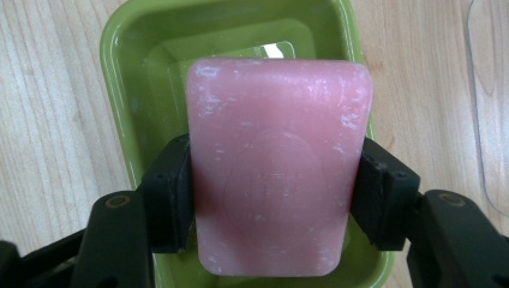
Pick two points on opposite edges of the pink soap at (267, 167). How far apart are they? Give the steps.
Physical size ≈ 4.4 cm
Endpoints: (192, 166), (355, 169)
Size in pixels = sqrt((355 - 192)^2 + (169 - 166)^2) = 163 px
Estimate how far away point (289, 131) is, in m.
0.06
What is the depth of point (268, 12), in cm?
10.2
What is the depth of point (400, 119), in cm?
13.5
